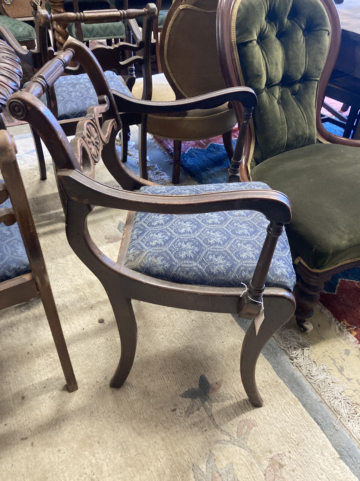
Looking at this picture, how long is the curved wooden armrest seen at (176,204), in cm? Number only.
40.7
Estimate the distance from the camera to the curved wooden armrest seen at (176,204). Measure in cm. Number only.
83.3
